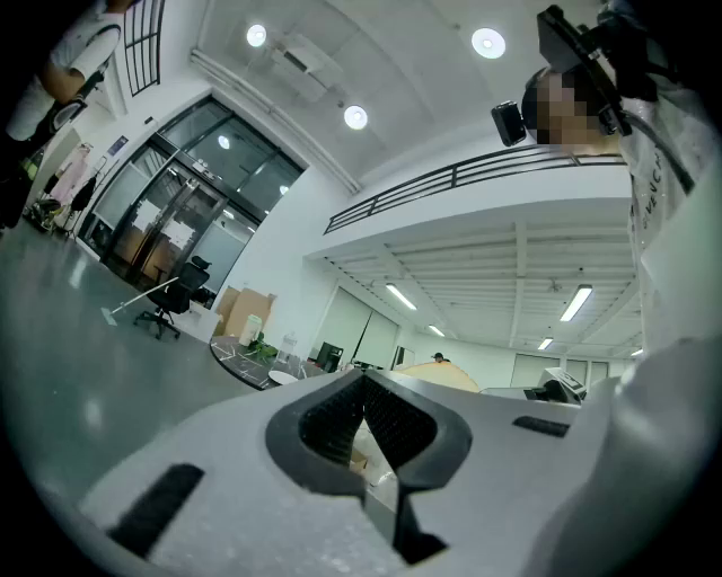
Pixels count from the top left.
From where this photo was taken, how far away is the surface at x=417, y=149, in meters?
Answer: About 3.099 meters
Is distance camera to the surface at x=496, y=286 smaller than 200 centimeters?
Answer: No
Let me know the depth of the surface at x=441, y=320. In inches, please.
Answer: About 183.6 inches
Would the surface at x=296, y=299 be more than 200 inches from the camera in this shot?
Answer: No
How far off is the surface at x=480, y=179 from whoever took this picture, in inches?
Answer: About 65.5 inches
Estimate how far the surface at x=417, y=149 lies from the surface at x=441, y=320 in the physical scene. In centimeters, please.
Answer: About 448.8 centimeters
